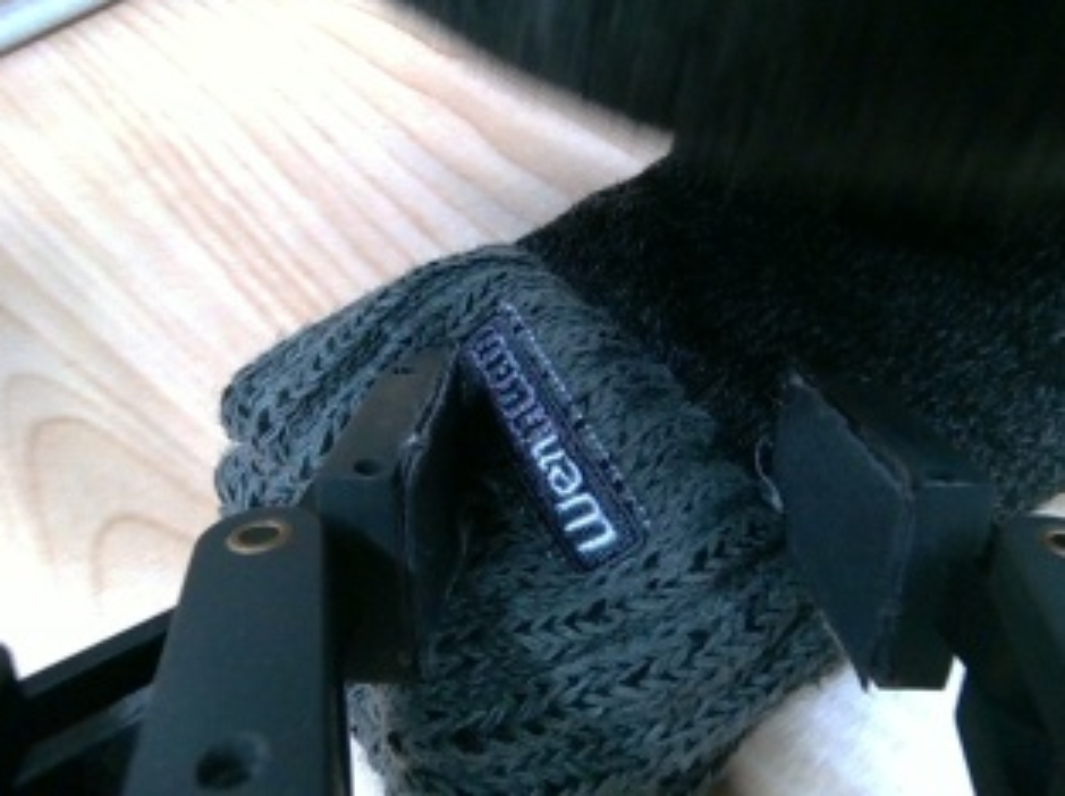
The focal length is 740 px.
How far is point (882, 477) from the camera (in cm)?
7.1
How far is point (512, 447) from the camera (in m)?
0.099
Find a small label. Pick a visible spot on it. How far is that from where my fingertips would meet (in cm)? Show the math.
Where the fingertips would meet: pixel (618, 430), depth ≈ 11.2 cm
Small label: pixel (593, 515), depth ≈ 9.2 cm
Forward = object depth - fingertip depth = 9.2 - 11.2 = -2.0 cm
Right of the fingertips ≈ -0.5 cm
Down from the fingertips ≈ 0.9 cm
Straight-line distance = sqrt(forward^2 + right^2 + down^2) = sqrt((-2.0)^2 + (-0.5)^2 + 0.9^2) = 2.2 cm
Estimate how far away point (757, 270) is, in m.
0.130
